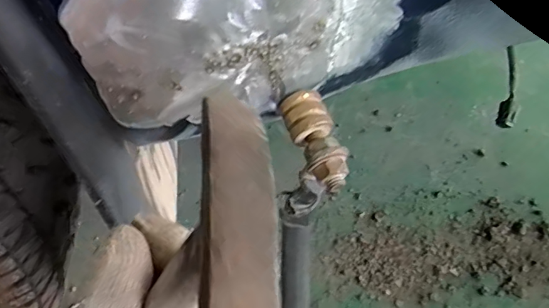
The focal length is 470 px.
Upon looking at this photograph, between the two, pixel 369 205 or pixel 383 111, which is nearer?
pixel 369 205

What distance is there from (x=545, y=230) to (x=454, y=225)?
0.149m

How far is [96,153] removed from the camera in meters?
0.242

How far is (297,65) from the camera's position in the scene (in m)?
0.240

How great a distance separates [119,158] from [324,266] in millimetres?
545

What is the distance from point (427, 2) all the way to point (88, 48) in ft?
0.590

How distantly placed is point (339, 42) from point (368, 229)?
0.596 m

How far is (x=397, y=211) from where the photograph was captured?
82.2 centimetres

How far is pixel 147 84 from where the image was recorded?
0.218 metres

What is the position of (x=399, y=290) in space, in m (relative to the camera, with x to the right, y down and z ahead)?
(0.192, 0.211, 0.722)

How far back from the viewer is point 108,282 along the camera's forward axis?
20.9cm

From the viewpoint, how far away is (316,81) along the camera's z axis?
260mm

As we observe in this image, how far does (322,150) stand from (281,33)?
0.195ft

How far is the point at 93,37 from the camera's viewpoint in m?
0.192

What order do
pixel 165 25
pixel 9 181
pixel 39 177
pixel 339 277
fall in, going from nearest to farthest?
pixel 165 25
pixel 9 181
pixel 39 177
pixel 339 277

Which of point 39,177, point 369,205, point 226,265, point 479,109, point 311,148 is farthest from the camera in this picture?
point 479,109

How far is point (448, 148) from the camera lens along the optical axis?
3.043 feet

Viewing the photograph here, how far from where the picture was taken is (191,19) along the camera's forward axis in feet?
0.641

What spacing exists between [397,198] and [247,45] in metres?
0.681

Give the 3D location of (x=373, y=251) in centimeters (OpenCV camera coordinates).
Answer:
(16.3, 16.1, 76.9)

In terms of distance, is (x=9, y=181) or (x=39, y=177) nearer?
(x=9, y=181)

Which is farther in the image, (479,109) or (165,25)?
(479,109)

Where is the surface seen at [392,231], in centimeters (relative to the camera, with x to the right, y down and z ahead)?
(19.9, 13.2, 79.4)
